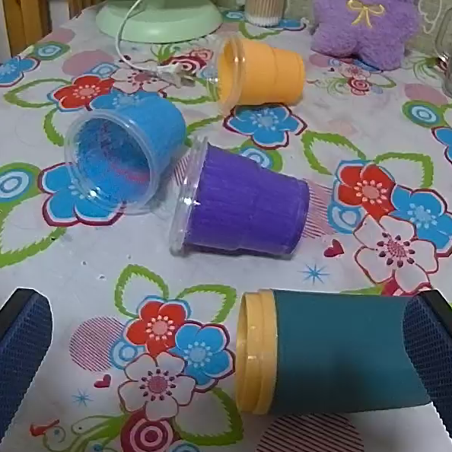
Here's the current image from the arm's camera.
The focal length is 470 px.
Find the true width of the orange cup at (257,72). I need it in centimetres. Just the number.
6.0
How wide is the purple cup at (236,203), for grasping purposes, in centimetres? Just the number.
8.0
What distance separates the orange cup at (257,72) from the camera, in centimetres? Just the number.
42.4
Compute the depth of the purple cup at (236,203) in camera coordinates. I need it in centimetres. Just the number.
27.9
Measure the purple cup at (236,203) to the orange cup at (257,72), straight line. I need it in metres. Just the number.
0.182
